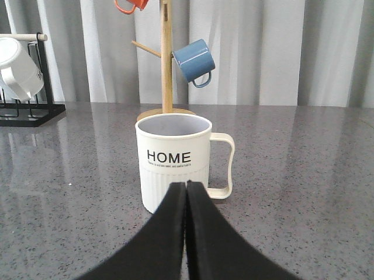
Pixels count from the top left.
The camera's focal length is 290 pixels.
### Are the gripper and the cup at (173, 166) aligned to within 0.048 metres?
no

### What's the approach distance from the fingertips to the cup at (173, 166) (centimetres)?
Approx. 15.8 centimetres.

